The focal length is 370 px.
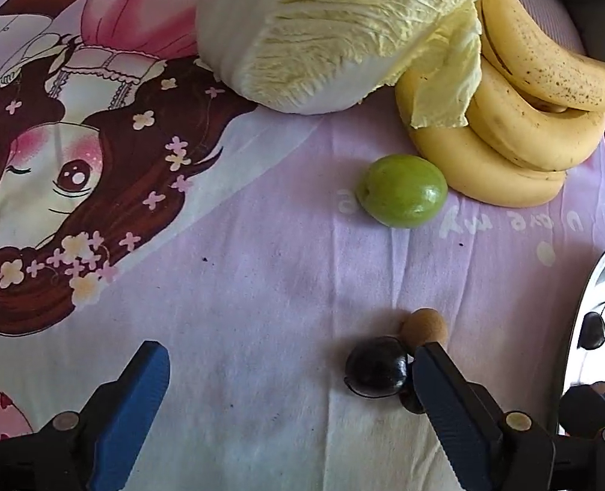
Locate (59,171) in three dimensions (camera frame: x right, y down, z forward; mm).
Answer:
(-132, -41, 167)

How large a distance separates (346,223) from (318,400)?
0.300 ft

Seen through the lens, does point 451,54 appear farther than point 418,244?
No

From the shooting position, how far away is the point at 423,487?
16.1 centimetres

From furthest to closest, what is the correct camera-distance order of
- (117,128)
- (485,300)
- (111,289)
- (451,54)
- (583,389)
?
1. (485,300)
2. (117,128)
3. (111,289)
4. (451,54)
5. (583,389)

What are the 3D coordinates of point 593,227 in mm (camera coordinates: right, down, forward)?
(253, -16, 246)

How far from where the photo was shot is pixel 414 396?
0.164 m

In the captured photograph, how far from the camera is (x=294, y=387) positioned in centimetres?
16.5

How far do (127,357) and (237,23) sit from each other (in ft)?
0.517

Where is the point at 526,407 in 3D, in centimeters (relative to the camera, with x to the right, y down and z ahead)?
(14.4, 10.2, 18.7)

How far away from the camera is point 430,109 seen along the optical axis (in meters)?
0.146

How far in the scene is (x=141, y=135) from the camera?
182mm

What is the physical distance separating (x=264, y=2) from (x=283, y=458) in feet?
0.649

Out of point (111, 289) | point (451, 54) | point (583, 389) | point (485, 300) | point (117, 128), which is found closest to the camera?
point (583, 389)

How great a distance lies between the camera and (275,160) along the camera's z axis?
0.643 ft

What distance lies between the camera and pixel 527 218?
231mm

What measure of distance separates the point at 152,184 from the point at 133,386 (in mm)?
120

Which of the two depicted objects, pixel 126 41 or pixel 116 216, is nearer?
pixel 116 216

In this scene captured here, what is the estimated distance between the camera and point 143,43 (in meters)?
0.204

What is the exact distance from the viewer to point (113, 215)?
0.556ft

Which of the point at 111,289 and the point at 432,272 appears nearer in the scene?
the point at 111,289

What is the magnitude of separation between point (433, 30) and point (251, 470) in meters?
0.210

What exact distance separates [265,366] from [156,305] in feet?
0.193
